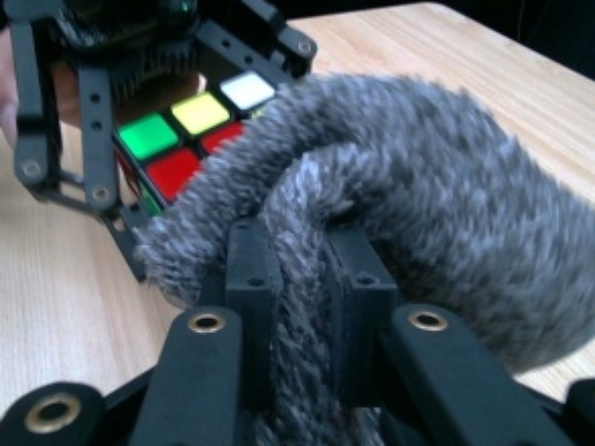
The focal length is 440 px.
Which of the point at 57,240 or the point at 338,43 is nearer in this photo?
the point at 57,240

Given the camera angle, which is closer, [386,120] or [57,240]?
[386,120]

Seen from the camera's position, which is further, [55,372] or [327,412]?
[55,372]

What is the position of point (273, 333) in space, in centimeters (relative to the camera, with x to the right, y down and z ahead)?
(-0.4, 1.9, 7.7)

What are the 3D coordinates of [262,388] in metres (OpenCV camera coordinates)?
(-0.006, 0.028, 0.075)

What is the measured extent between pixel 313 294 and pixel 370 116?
0.127 feet

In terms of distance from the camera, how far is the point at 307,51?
17.0 centimetres

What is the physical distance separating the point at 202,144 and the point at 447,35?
1.654ft

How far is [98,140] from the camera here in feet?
0.44

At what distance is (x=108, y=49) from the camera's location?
142 millimetres

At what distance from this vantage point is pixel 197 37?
0.517 ft

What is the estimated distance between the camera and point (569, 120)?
42.4cm

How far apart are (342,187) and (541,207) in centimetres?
4.2

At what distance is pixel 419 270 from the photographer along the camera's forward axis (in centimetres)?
9.6

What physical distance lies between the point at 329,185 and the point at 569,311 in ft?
0.18

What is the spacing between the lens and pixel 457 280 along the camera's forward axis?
0.09 meters

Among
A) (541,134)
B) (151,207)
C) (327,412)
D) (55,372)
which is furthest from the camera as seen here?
(541,134)

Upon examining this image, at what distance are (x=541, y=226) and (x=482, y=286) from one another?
0.057ft

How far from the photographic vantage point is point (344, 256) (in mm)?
82

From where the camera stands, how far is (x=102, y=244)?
26.8cm

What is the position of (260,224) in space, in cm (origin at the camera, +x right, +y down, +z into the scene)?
(-0.8, 0.0, 9.2)

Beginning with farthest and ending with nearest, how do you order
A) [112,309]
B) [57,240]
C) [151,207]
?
[57,240] > [112,309] > [151,207]

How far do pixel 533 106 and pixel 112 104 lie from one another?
0.41 m
